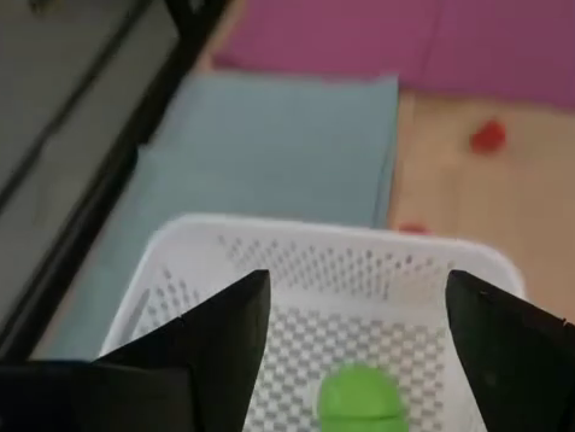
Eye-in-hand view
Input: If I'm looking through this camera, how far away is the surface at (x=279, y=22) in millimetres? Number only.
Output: 446
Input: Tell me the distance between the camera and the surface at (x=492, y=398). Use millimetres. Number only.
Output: 77
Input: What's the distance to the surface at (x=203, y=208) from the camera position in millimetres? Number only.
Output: 333
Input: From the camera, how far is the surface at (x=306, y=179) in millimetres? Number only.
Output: 328
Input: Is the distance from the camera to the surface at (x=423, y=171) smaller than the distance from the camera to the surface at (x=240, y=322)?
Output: No.
